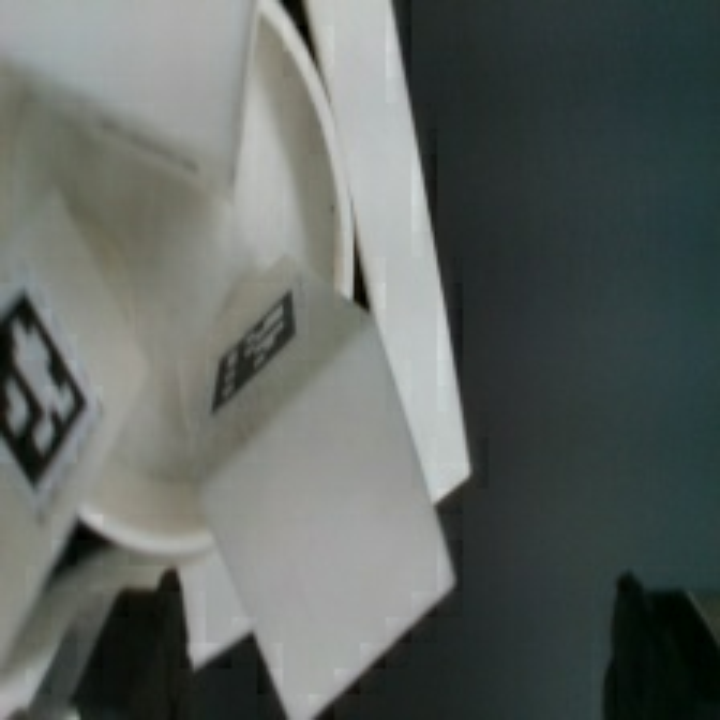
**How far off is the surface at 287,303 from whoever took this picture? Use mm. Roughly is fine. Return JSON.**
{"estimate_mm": 122}

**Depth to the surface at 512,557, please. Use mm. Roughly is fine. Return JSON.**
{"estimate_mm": 212}

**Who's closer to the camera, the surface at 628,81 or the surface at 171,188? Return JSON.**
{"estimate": "surface at 171,188"}

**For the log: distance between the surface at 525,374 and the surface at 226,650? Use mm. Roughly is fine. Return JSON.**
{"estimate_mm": 130}

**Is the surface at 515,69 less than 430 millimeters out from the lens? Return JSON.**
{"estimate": true}

